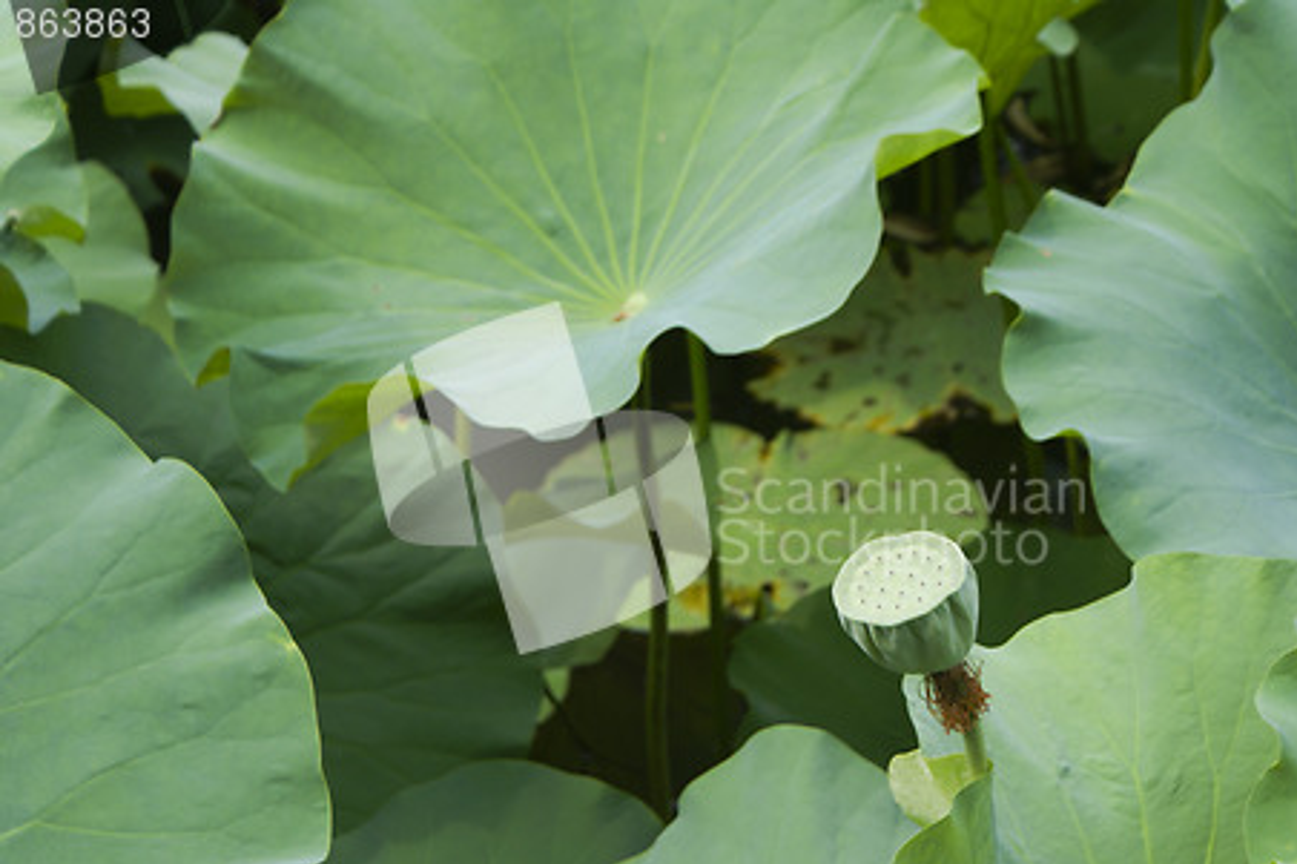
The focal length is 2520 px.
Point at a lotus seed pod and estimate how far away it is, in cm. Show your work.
Location: (908, 601)
Endpoints: (853, 555), (968, 650)
Apparent size = sqrt((968 - 853)^2 + (650 - 555)^2) = 149 px
Actual size: about 8.2 cm
Depth = focal length * actual size / apparent size = 2520 * 8.2 / 149 = 138.7 cm
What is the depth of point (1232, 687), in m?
1.568
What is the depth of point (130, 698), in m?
1.540
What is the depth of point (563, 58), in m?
1.921
